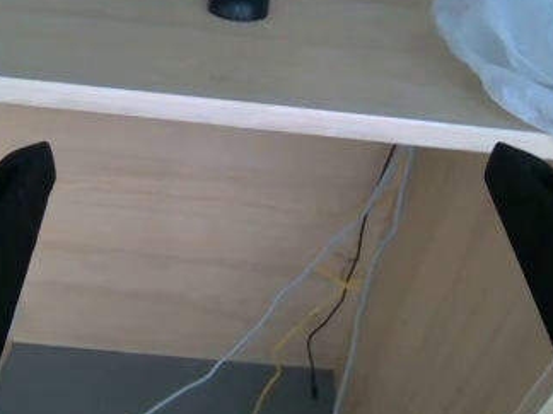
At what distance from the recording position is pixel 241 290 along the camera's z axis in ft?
3.509

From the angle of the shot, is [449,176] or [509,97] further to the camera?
[449,176]

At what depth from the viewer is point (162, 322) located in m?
1.136

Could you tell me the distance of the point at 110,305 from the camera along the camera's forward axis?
43.61 inches

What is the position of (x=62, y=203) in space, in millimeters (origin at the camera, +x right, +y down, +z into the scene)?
(-372, -6, 932)

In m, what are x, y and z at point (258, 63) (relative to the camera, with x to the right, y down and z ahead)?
(-0.012, -0.096, 0.365)

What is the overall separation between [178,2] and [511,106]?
255mm

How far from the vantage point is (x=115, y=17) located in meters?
0.387

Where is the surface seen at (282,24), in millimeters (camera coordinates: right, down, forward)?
(4, -139, 415)

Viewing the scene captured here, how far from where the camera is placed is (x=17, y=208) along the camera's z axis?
4.18 inches

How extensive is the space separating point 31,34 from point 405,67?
25.7 cm

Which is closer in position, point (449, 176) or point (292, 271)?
point (449, 176)

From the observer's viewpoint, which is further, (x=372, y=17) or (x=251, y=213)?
(x=251, y=213)

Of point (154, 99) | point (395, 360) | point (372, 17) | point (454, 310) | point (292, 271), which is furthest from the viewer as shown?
point (292, 271)

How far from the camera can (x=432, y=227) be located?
29.57 inches

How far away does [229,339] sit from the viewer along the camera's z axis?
116.9 centimetres

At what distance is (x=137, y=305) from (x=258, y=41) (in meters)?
0.830

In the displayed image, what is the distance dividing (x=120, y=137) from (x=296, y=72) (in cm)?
54.8

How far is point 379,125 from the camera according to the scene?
34.4 centimetres

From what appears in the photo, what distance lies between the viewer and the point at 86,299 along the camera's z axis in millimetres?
1093

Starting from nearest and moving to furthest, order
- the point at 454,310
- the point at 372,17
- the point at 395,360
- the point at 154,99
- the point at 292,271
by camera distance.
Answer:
the point at 154,99
the point at 372,17
the point at 454,310
the point at 395,360
the point at 292,271

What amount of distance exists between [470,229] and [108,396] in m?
0.809

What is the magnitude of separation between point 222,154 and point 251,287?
1.014 feet
